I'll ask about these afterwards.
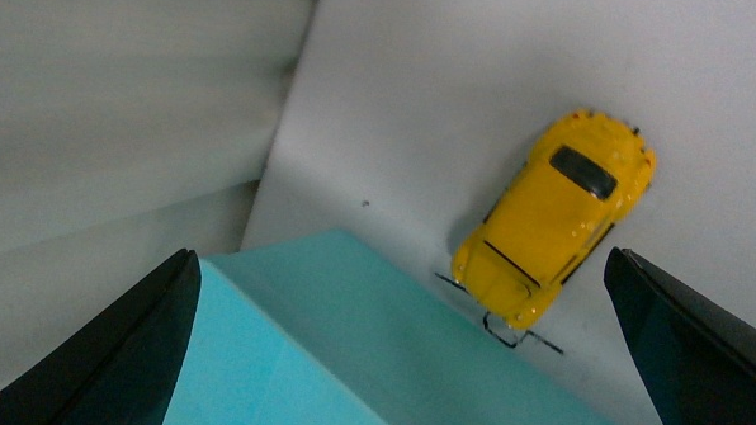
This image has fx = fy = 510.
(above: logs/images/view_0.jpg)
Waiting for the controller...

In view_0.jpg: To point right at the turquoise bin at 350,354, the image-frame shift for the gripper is down.
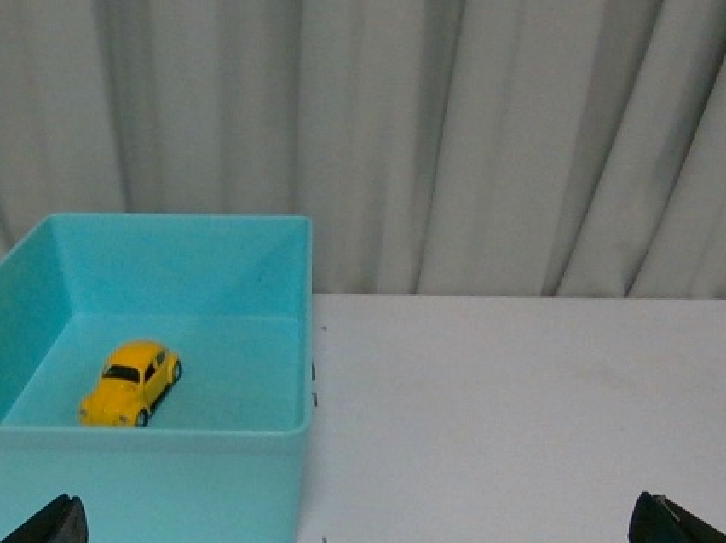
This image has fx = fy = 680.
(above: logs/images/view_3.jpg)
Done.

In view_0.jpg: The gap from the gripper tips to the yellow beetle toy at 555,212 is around 124 mm.
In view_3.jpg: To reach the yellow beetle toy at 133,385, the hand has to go left.
